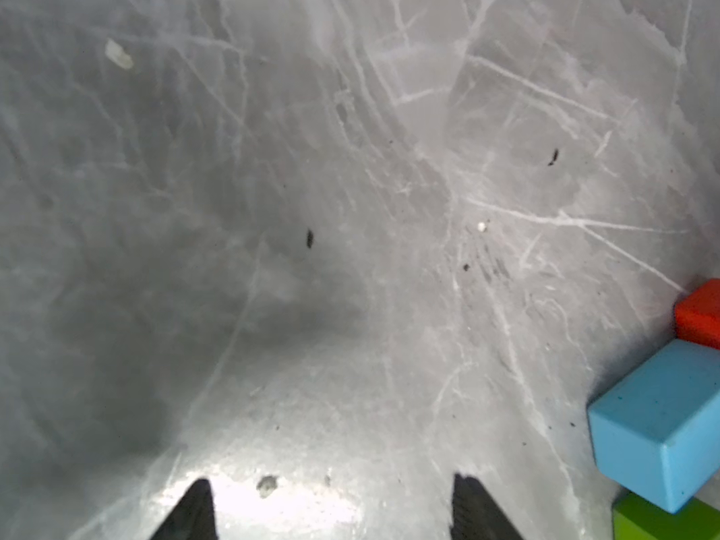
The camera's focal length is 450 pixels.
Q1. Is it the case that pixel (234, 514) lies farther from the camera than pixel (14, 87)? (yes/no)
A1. yes

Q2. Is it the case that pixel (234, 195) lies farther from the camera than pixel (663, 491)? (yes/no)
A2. no

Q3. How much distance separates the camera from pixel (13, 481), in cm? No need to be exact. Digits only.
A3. 10

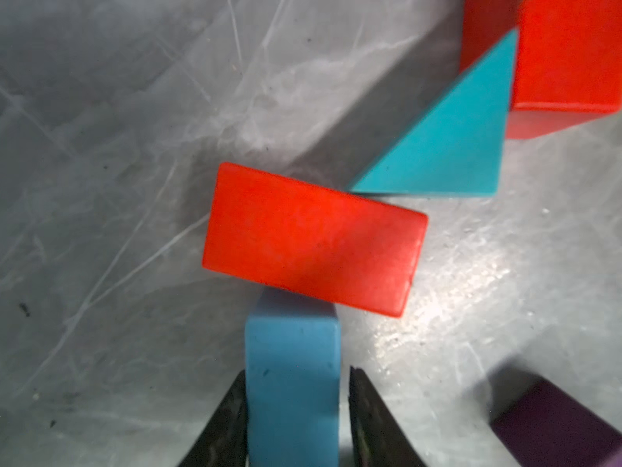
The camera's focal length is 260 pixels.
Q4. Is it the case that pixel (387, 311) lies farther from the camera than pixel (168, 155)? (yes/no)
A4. no

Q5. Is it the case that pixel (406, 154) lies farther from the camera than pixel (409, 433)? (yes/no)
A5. no

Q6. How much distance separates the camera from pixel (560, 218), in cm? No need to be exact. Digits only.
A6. 10

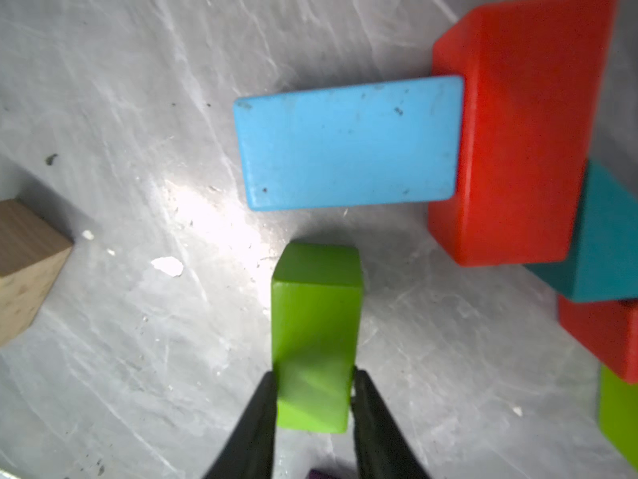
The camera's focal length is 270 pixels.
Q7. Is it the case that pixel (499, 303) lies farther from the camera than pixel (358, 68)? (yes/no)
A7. yes

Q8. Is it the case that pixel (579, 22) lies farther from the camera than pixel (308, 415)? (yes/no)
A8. no

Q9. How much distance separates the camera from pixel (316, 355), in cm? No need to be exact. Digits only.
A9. 9

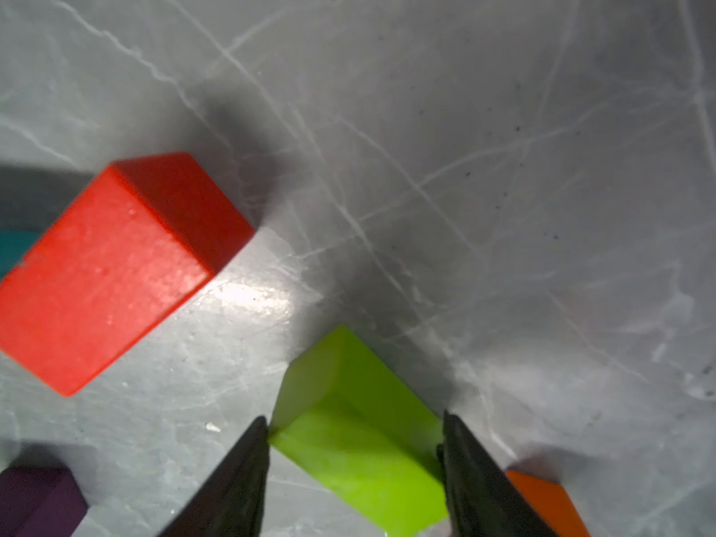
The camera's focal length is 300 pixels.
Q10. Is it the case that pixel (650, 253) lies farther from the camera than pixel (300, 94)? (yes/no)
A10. yes

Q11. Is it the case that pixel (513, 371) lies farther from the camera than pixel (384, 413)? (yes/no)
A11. yes

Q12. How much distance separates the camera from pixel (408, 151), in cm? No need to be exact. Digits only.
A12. 9

